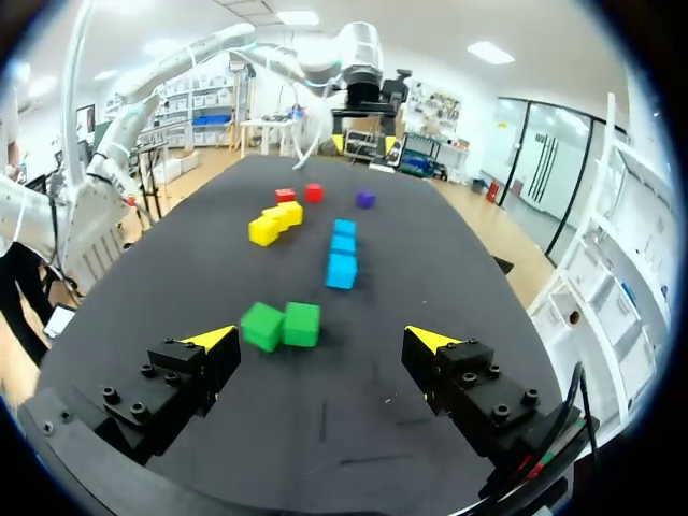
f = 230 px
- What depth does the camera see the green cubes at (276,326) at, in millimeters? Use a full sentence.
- Seen from the camera, the green cubes at (276,326) lies at a depth of 187 mm.
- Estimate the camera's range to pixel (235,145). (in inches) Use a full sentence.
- The estimated depth of pixel (235,145) from the camera is 150.3 in.
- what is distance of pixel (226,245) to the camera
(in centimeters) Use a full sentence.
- Looking through the camera, pixel (226,245) is about 31.5 cm away.
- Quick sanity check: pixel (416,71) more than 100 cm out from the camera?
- yes
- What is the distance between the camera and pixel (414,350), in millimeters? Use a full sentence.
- The camera is separated from pixel (414,350) by 88 mm.
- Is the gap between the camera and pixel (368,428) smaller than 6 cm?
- no
